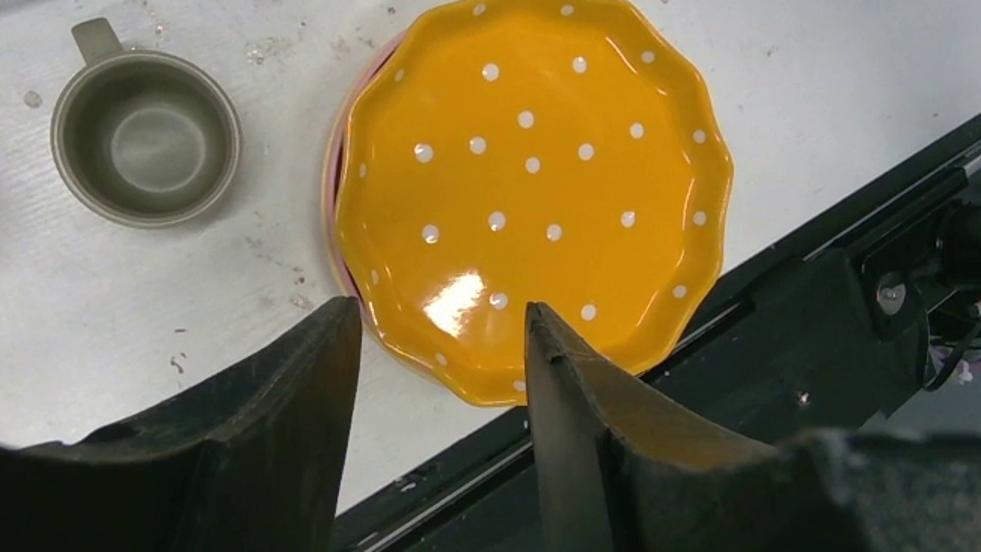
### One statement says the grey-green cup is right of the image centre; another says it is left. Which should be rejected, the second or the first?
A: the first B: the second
A

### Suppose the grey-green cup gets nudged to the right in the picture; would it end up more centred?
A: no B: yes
B

